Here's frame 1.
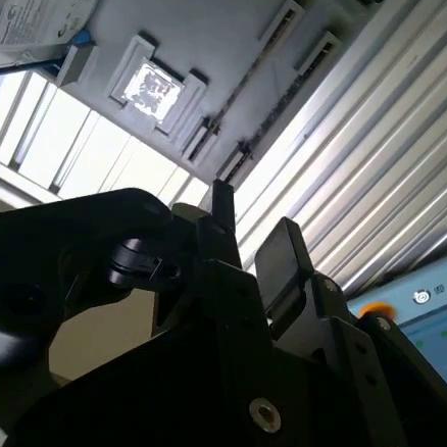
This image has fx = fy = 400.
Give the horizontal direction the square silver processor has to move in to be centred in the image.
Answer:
right
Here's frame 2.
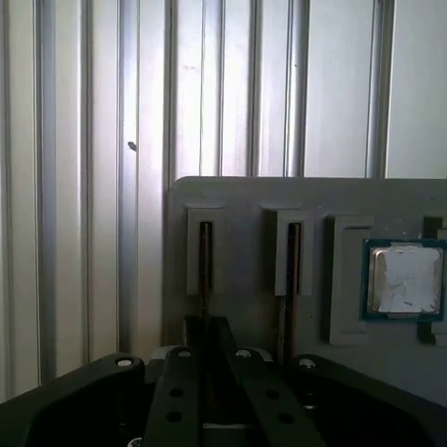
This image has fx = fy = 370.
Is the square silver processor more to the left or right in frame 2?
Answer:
right
